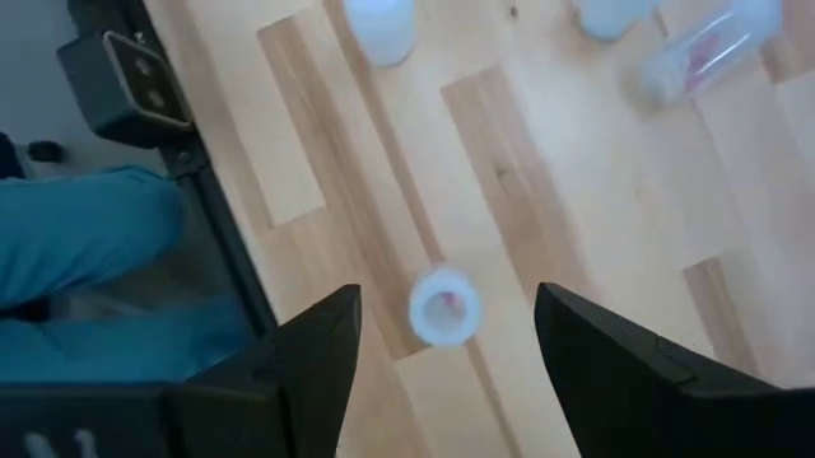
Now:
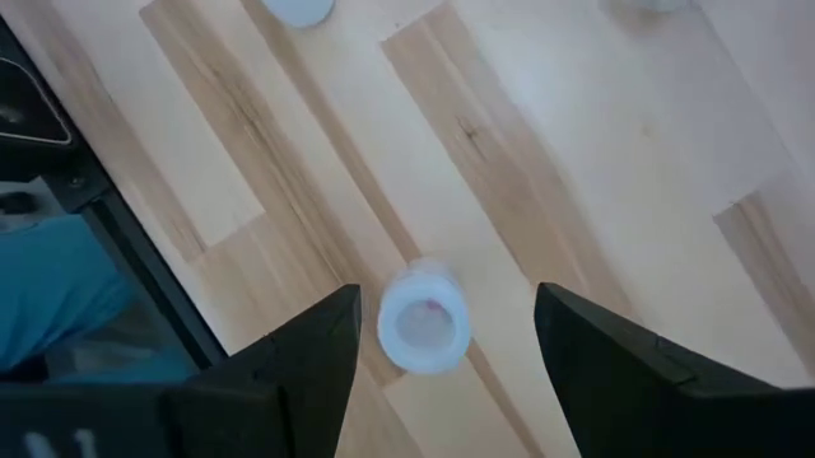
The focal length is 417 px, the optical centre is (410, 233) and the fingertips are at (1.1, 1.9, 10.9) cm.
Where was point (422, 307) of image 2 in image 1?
[445, 297]
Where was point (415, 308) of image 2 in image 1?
[440, 297]
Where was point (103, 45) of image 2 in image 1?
[224, 53]
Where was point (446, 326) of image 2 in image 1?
[461, 314]
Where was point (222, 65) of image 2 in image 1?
[313, 84]
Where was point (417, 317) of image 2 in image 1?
[440, 304]
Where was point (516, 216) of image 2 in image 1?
[525, 244]
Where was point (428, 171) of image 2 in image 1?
[461, 195]
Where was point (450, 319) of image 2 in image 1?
[465, 310]
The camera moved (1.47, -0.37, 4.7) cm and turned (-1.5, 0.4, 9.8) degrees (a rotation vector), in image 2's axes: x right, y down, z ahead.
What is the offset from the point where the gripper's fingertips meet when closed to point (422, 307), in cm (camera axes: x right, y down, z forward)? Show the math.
In image 1: (445, 297)
Lens distortion: small
With the camera's turn undone = (445, 297) rotated by (1.5, -0.4, -9.8) degrees = (451, 279)
Disparity in x = 451 − 422 = 29 px
Pixels from centre = 451 − 410 = 41 px
Depth = (focal length × move right − pixels from centre × move ahead) ÷ disparity = (417 × 1.47 − 41 × 4.7) ÷ 29 = (612.99 − 192.7) ÷ 29 = 420.29 ÷ 29 = 14.5 cm
Right of the camera = (x − centre x) × depth ÷ focal length = (422 − 410) × 14.5 ÷ 417 = 0.4 cm
Down from the camera = (y − centre y) × depth ÷ focal length = (307 − 233) × 14.5 ÷ 417 = 2.6 cm
Offset = (right, down, depth) − fingertips = (0.4, 2.6, 14.5) − (1.1, 1.9, 10.9) = (-0.7, 0.7, 3.6) cm
Between the fingers? no
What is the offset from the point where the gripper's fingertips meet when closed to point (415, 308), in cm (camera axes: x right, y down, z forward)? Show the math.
In image 1: (440, 297)
Lens distortion: small
With the camera's turn undone = (440, 297) rotated by (1.5, -0.4, -9.8) degrees = (446, 280)
Disparity in x = 446 − 415 = 31 px
Pixels from centre = 446 − 410 = 36 px
Depth = (focal length × move right − pixels from centre × move ahead) ÷ disparity = (417 × 1.47 − 36 × 4.7) ÷ 31 = (612.99 − 169.2) ÷ 31 = 443.79 ÷ 31 = 14.3 cm
Right of the camera = (x − centre x) × depth ÷ focal length = (415 − 410) × 14.3 ÷ 417 = 0.2 cm
Down from the camera = (y − centre y) × depth ÷ focal length = (308 − 233) × 14.3 ÷ 417 = 2.6 cm
Offset = (right, down, depth) − fingertips = (0.2, 2.6, 14.3) − (1.1, 1.9, 10.9) = (-0.9, 0.7, 3.4) cm
Between the fingers? no
